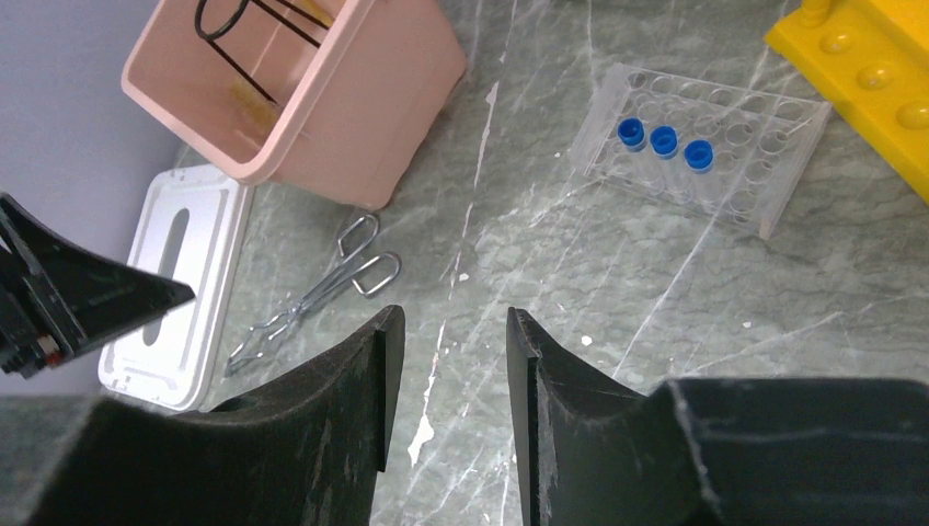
the yellow block near (856, 49) lateral side vs the fingertips = right
the yellow block near (856, 49) approach depth from the fingertips (cm) = 19.2
